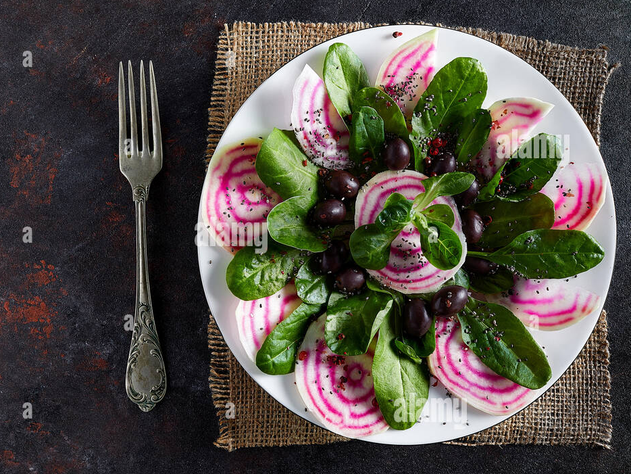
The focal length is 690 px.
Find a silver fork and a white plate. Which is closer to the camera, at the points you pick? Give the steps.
Silver fork: at (140, 180), depth: about 43.0 cm
White plate: at (500, 88), depth: about 37.5 cm
Comparison: 37.5 < 43.0
Closer to the camera: white plate
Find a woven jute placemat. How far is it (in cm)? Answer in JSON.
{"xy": [280, 423], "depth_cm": 42.9}
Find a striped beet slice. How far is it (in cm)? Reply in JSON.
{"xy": [546, 303], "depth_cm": 36.4}
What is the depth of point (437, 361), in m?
0.363
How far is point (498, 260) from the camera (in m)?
0.353
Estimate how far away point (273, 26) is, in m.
0.433
